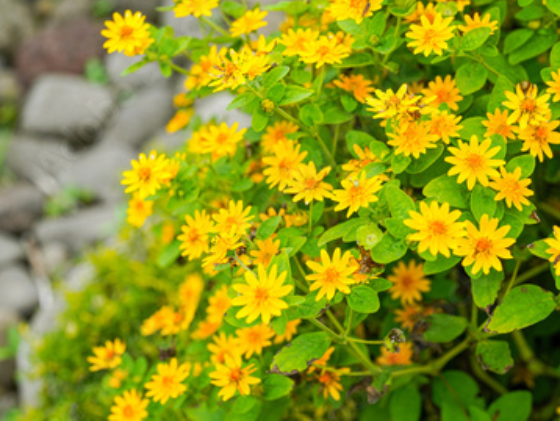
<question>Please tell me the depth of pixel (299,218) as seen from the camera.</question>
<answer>approximately 54.2 cm</answer>
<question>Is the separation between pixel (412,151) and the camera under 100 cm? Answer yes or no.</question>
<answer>yes</answer>
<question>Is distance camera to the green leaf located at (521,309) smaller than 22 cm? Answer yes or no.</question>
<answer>no</answer>
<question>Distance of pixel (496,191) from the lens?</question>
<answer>approximately 50.4 cm</answer>
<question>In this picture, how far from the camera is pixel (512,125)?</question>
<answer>approximately 52.0 cm</answer>
